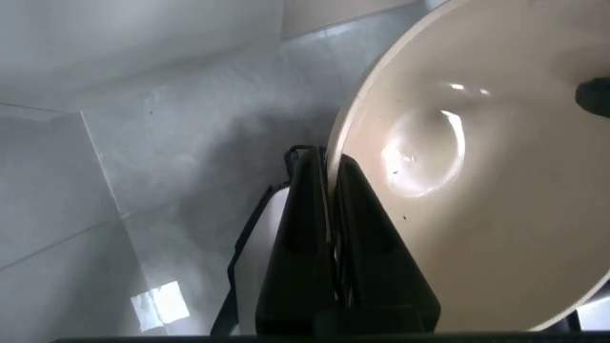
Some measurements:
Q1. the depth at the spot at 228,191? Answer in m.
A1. 0.707

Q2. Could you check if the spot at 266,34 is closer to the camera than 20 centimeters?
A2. no

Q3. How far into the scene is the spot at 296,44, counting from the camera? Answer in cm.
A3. 65.3

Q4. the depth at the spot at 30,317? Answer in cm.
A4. 39.7

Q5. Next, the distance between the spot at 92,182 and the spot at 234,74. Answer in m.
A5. 0.360

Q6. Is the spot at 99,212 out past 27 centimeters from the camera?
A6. yes

